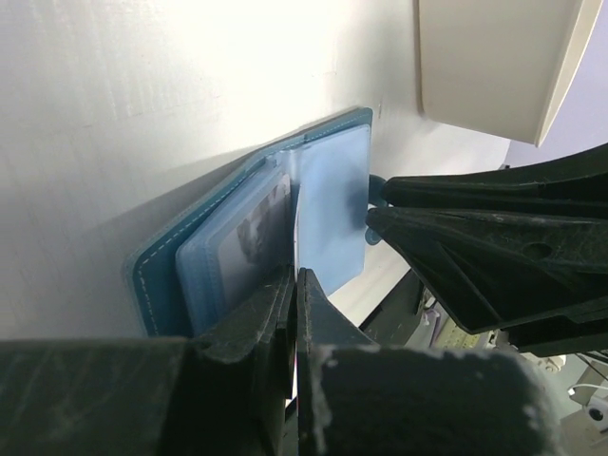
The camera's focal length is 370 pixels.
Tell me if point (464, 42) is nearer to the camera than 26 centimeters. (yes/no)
yes

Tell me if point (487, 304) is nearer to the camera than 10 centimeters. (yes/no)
no

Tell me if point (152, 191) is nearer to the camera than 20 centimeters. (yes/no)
yes

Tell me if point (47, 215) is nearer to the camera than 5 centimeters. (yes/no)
no

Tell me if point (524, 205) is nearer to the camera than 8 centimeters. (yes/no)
no

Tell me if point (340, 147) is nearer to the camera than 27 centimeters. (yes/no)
yes

